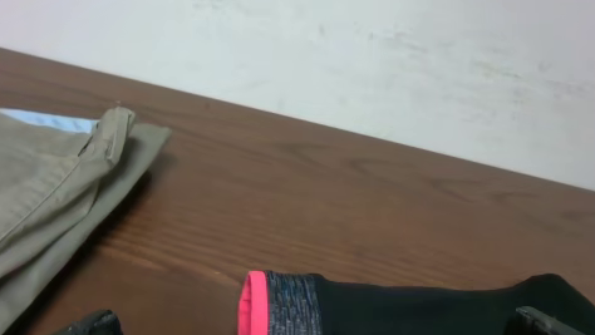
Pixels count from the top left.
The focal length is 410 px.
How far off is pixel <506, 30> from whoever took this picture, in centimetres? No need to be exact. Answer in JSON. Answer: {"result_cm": 53}
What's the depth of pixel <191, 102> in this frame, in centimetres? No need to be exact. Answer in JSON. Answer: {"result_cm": 60}
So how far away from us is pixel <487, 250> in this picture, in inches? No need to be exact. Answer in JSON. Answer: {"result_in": 17}
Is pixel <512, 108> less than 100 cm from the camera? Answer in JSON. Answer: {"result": true}
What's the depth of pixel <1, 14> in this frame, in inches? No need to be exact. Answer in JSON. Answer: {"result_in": 24}
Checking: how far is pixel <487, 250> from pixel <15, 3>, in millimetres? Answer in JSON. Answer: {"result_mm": 701}
